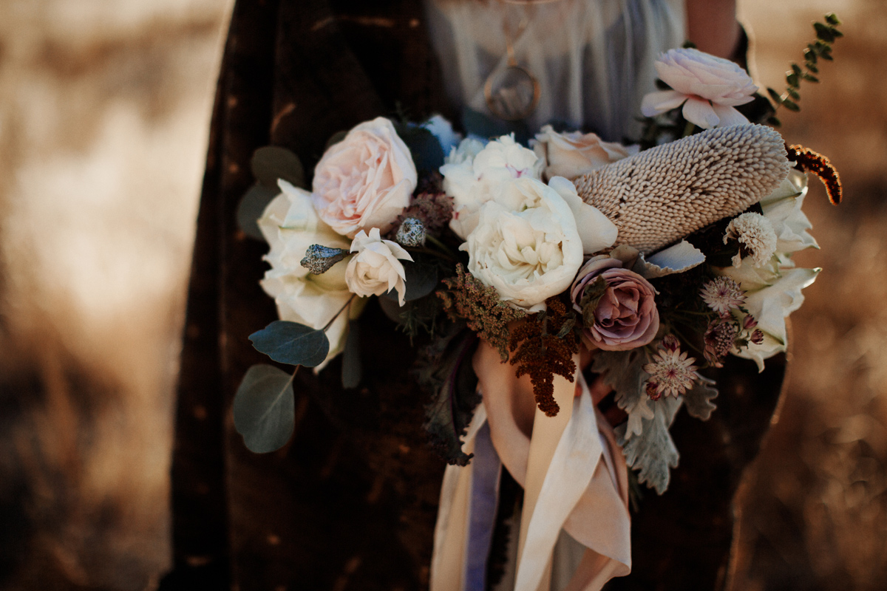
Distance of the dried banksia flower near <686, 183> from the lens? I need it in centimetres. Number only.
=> 38
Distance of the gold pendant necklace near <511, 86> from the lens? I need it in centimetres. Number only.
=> 56
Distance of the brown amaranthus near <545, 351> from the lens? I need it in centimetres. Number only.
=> 39
